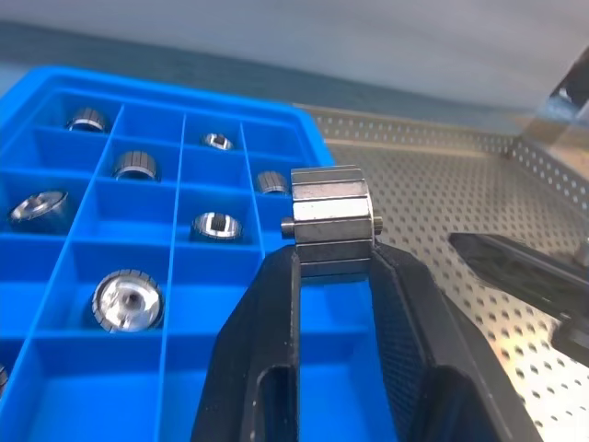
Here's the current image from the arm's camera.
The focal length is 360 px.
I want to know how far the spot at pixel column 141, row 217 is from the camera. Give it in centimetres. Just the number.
24.2

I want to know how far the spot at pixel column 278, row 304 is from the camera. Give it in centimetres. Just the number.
7.0

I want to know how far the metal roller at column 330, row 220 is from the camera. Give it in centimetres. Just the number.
9.8

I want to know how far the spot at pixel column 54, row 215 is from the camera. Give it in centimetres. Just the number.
20.9

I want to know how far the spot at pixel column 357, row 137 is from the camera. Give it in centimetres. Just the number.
47.2

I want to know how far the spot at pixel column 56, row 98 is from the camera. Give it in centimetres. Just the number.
28.5

